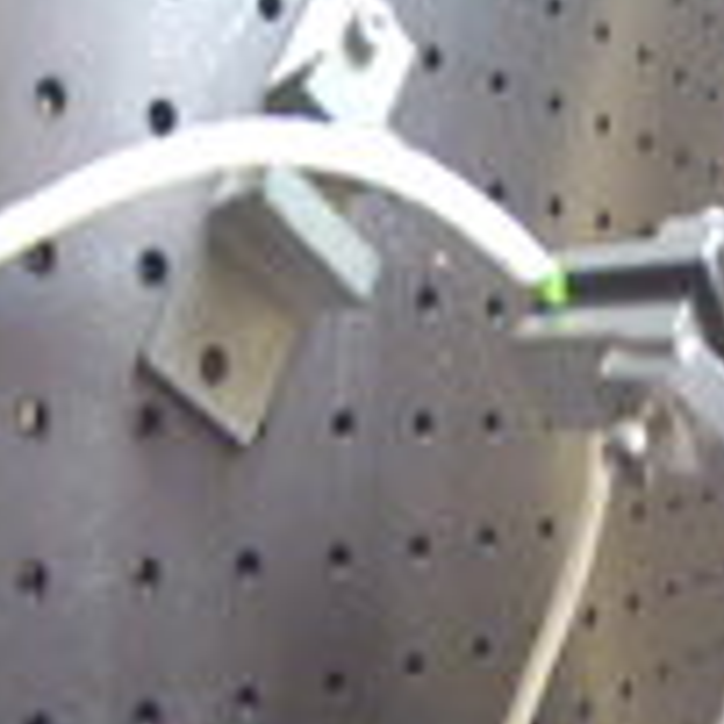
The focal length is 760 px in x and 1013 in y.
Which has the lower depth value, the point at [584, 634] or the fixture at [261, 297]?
fixture at [261, 297]
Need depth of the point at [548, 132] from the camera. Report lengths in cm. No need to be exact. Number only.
22
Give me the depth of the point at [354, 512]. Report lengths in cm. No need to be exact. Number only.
18
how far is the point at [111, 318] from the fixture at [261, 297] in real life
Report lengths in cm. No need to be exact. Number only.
3
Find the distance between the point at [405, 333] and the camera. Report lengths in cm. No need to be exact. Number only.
19
